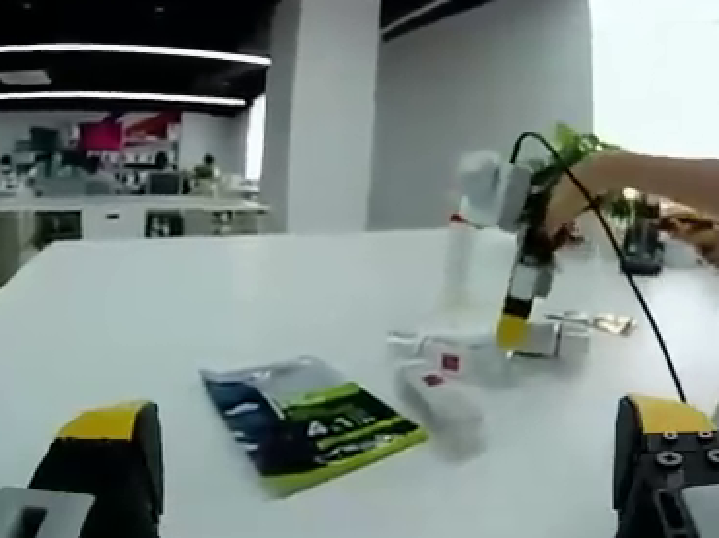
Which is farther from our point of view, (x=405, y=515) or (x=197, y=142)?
(x=197, y=142)

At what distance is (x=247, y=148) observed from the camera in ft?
15.759

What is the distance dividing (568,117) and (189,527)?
279.3 cm

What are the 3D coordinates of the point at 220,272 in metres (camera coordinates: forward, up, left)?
(0.732, -0.011, 0.256)

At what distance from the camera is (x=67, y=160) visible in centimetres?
375.2

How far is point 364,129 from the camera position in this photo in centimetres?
303.9

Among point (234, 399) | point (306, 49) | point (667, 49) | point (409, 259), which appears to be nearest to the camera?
point (234, 399)

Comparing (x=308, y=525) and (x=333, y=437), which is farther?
(x=333, y=437)

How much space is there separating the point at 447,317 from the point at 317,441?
0.316 meters

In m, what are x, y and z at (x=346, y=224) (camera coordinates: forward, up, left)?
(3.137, 0.339, 0.097)

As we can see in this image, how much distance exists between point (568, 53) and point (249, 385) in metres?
2.819

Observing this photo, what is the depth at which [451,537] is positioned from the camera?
17.7 centimetres

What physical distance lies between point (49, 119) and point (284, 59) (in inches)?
152.80

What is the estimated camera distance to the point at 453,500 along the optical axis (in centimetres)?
20.7

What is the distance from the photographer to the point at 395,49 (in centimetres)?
382.3

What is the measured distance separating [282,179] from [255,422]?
279.9 cm

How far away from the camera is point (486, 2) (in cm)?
272.1

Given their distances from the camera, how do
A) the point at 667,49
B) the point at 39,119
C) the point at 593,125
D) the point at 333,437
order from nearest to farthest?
the point at 333,437 → the point at 667,49 → the point at 593,125 → the point at 39,119

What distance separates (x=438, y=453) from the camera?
25.3cm

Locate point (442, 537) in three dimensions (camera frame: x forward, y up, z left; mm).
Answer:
(177, -140, -40)

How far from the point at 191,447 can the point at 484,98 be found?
3.207m

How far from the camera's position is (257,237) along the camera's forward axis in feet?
3.876

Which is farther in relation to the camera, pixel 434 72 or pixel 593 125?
pixel 434 72
